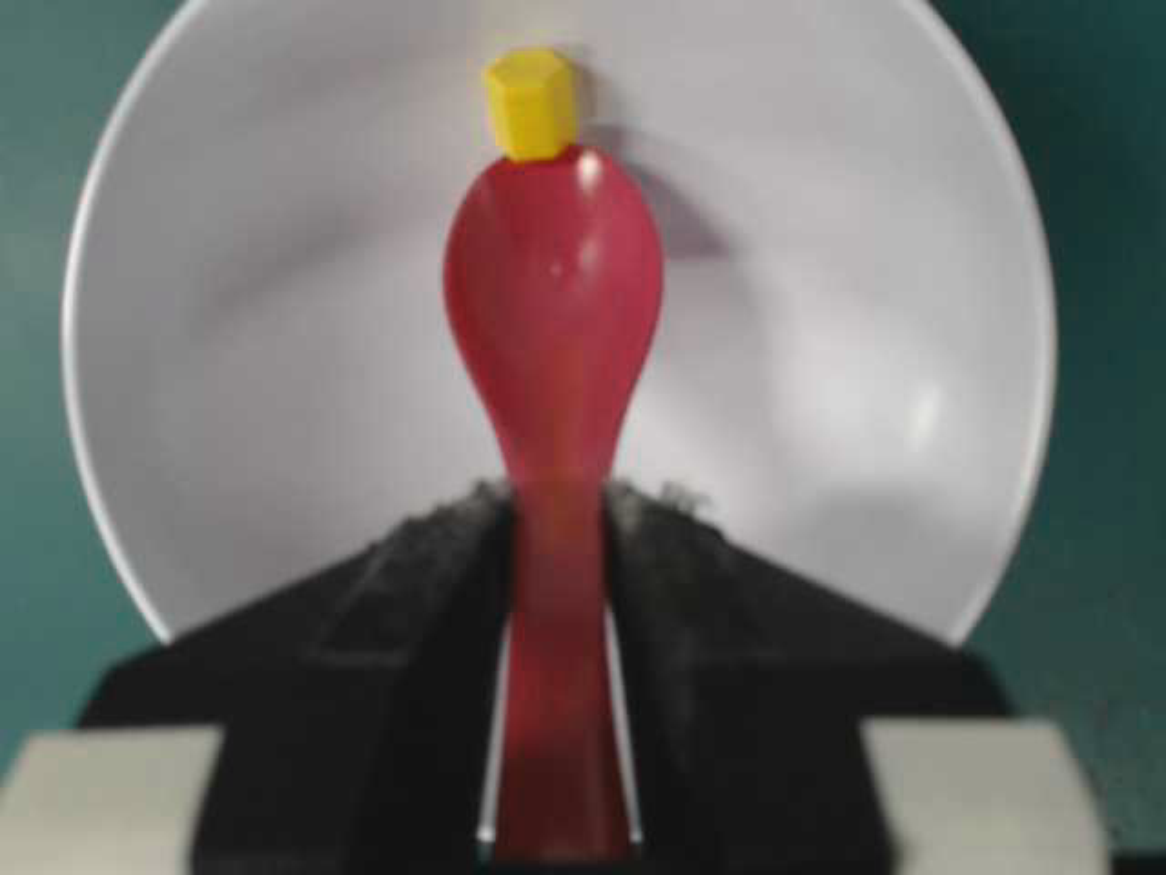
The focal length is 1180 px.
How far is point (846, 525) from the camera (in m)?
0.208
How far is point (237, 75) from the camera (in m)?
0.190
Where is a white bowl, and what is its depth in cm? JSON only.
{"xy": [859, 365], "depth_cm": 21.0}
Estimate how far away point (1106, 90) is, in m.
0.222
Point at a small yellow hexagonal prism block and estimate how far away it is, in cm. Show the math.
Pixel: (531, 104)
Edge pixels: (488, 110), (579, 99)
Apparent span = sqrt((579 - 488)^2 + (110 - 99)^2) = 92 px
Actual span: about 1.5 cm
Depth = focal length * actual span / apparent span = 1180 * 1.5 / 92 = 19.2 cm
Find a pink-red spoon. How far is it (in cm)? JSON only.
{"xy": [552, 347], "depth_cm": 17.6}
